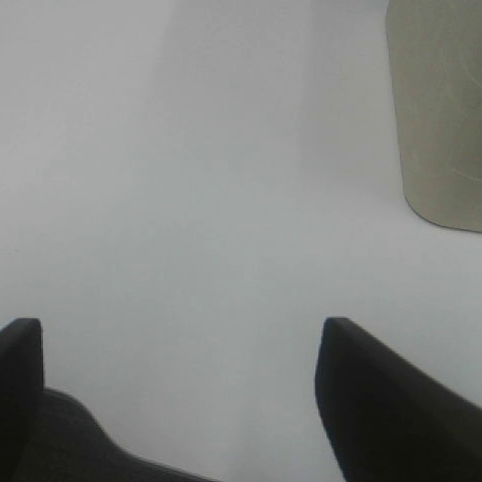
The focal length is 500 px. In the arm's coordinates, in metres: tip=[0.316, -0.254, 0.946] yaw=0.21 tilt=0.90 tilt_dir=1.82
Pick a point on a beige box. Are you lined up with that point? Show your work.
Beige box: pixel (451, 111)
Going straight down, the gripper lands at: (186, 454)
Error right in the image: about 0.183 m
Error up in the image: about 0.205 m
Image right, in the arm's axes = (cos(yaw), sin(yaw)) = (cos(0.21), sin(0.21)) = (0.978, 0.208)
Image up, in the arm's axes = (-sin(yaw), cos(yaw)) = (-0.208, 0.978)
Move = error right * image right + error up * image up = 0.183 * (0.978, 0.208) + 0.205 * (-0.208, 0.978) = (0.136, 0.239) m
New position = tip + move = (0.316, -0.254) + (0.136, 0.239) = (0.452, -0.015) m
Distance to move = sqrt(0.136^2 + 0.239^2) = 0.275 m
Lined up (within 0.02 m)? 0.275 >= 0.02, so no
